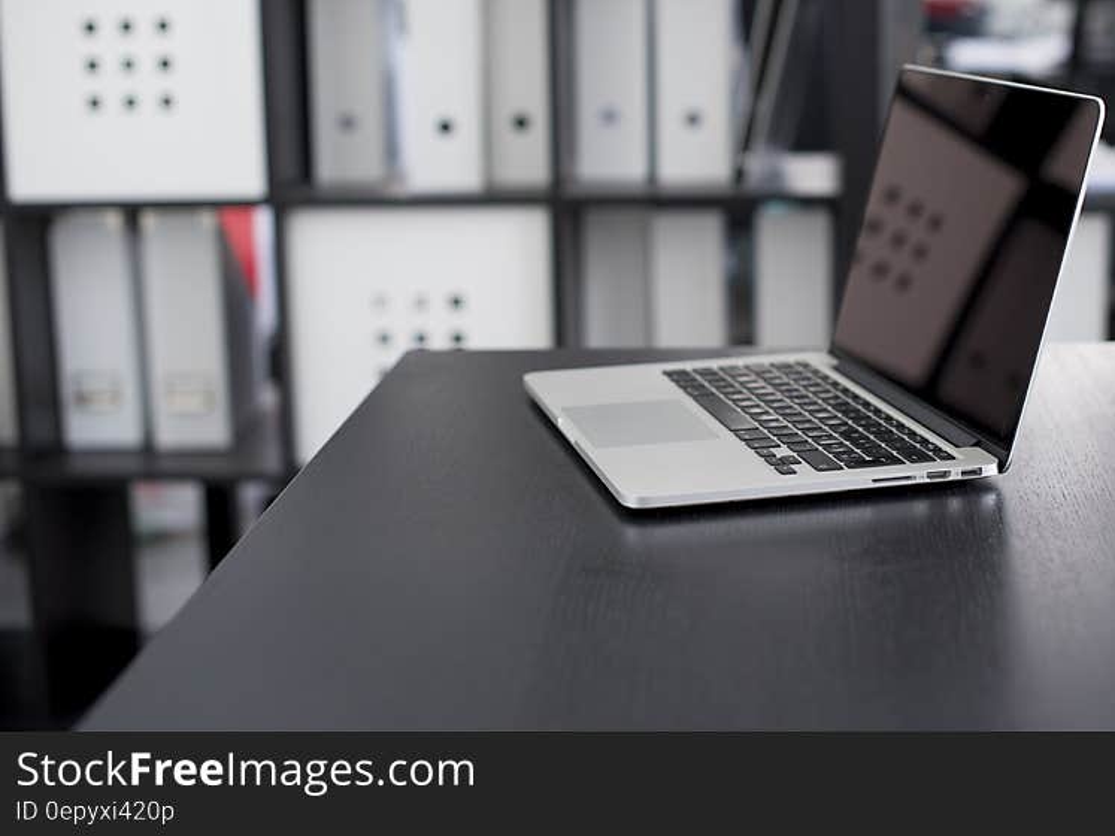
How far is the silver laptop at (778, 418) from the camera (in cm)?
93.8
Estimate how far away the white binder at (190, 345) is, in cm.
239.3
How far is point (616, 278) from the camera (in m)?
2.412
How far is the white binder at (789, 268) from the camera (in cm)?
235.2
